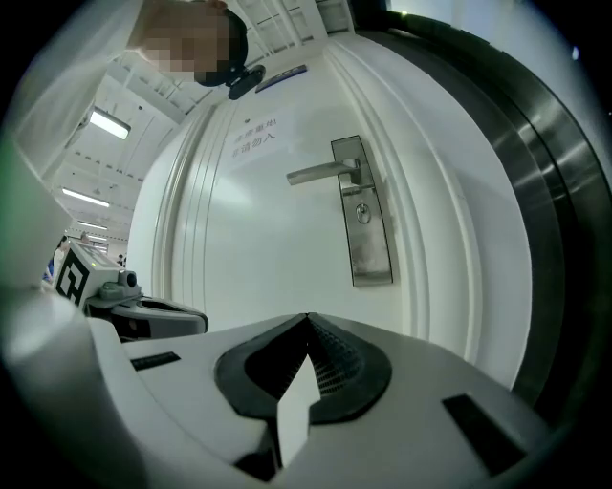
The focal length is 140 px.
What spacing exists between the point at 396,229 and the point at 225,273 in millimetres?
413

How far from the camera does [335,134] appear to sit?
30.9 cm

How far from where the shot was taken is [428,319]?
0.550ft

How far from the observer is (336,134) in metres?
0.308

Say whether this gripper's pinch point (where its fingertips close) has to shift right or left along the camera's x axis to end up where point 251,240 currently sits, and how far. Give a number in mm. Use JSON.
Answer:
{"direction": "left", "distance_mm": 131}

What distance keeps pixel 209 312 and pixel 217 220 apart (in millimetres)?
286

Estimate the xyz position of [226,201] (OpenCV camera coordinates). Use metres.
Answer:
(-0.255, -0.134, 0.405)

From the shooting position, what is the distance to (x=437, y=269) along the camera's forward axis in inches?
6.71

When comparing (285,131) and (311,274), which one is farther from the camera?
(285,131)

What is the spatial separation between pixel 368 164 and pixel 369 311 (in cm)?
28.7

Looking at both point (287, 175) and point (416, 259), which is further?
point (287, 175)

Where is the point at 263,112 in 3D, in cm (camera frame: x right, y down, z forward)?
(-17.7, -52.2, 43.9)

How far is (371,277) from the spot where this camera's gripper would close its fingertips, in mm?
173

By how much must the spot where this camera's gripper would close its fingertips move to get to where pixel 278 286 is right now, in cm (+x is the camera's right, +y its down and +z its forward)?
(-5.5, 3.7, 19.0)

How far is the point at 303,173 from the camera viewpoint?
237mm

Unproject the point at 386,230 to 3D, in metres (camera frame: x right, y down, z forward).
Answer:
(0.139, -0.023, 0.235)

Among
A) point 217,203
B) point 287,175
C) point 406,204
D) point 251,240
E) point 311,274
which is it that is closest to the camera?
point 406,204

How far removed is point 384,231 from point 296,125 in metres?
0.393

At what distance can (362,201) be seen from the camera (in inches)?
9.98

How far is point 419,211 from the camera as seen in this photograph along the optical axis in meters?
0.194

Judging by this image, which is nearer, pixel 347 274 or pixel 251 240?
pixel 347 274

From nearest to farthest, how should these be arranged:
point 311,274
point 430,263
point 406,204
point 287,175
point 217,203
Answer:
point 430,263, point 406,204, point 287,175, point 311,274, point 217,203

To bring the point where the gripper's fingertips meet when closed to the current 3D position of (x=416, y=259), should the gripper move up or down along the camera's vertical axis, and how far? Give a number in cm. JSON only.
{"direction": "up", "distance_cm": 2.9}

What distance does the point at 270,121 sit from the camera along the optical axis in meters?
0.408

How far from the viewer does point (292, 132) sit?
0.361 metres

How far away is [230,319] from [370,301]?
0.342 metres

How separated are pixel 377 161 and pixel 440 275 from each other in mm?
240
